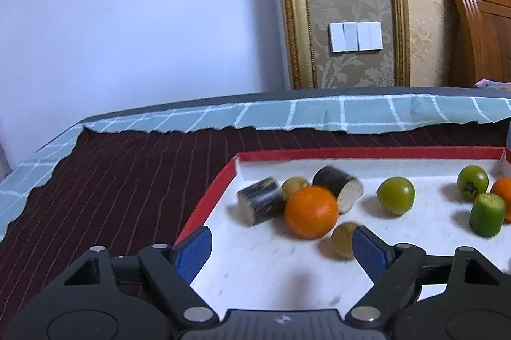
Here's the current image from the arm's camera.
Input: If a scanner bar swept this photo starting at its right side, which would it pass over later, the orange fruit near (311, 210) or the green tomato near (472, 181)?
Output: the orange fruit
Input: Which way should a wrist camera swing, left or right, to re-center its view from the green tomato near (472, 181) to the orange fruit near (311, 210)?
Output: left
